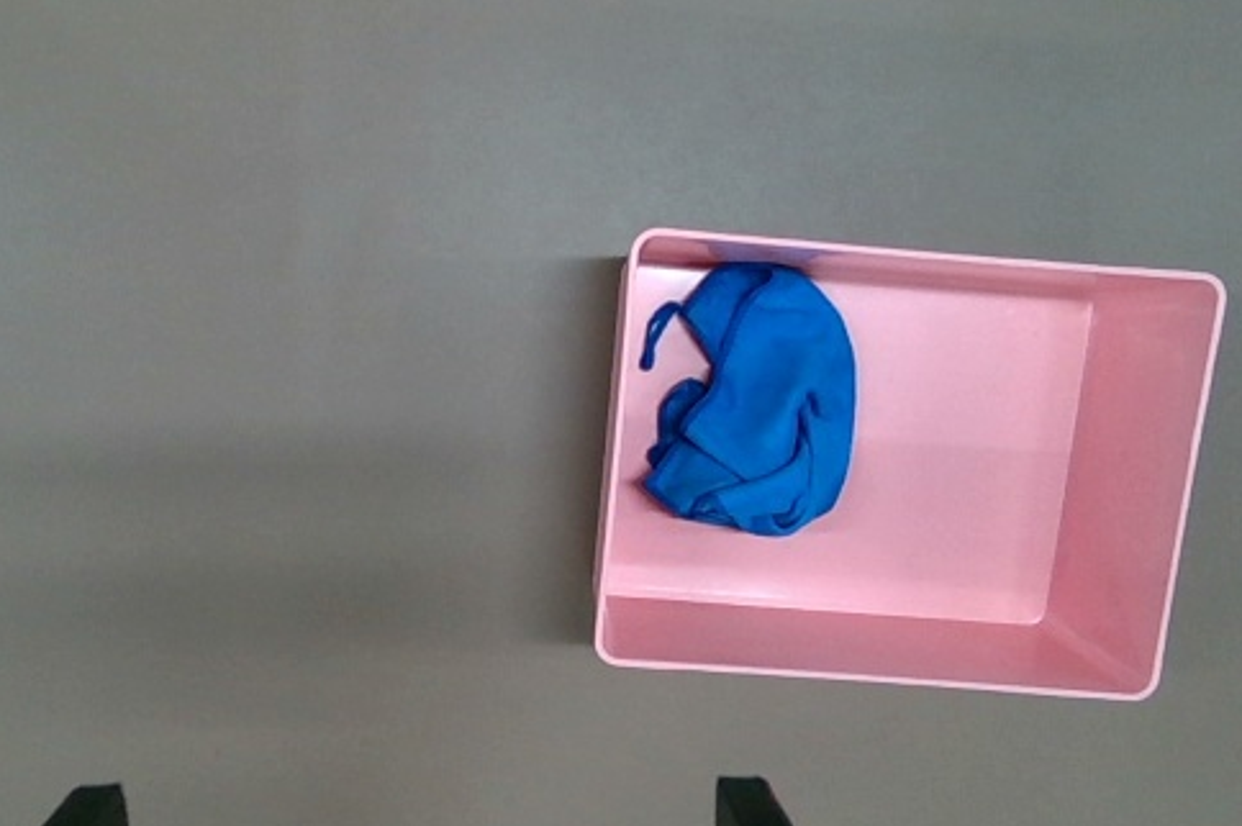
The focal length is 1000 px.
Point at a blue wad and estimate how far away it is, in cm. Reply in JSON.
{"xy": [750, 404], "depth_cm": 60.6}
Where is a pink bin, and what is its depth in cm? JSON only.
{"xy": [1138, 486], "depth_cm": 58.3}
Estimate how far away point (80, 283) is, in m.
0.633
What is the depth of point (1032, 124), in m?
0.616
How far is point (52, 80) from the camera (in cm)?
61.5
